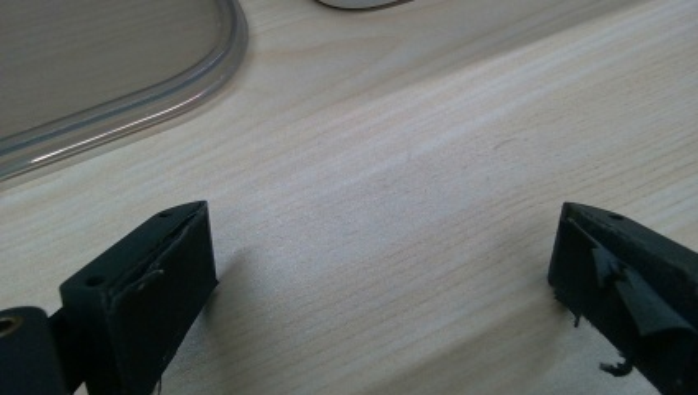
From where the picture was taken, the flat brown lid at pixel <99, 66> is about 139 mm away.
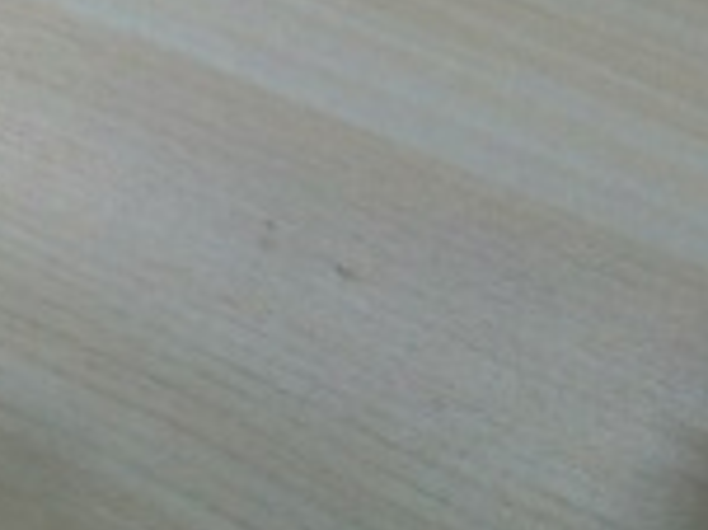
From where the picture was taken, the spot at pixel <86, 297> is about 118 mm away.
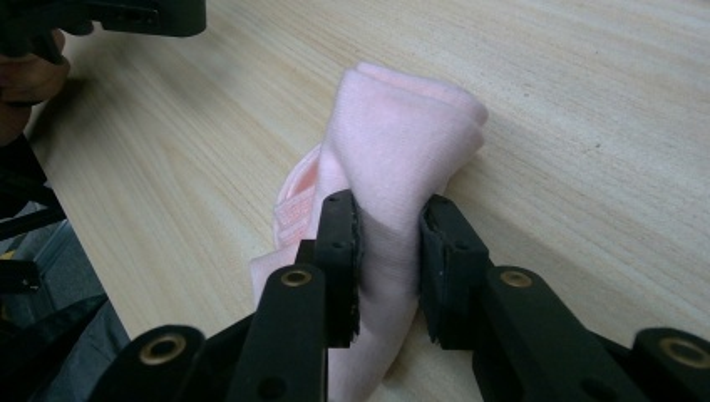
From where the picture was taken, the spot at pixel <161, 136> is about 180 mm away.
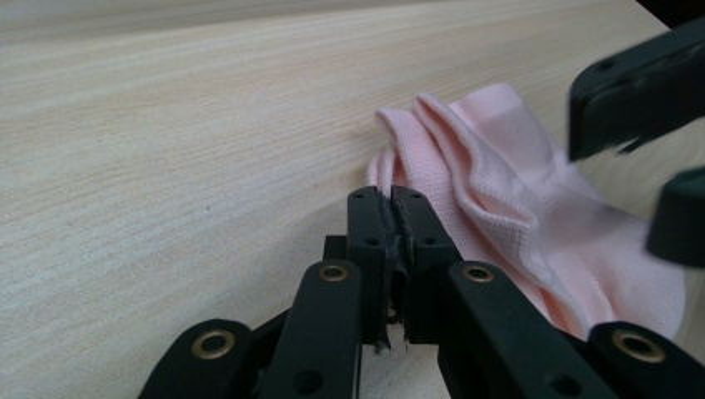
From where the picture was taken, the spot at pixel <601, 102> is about 80 mm away.
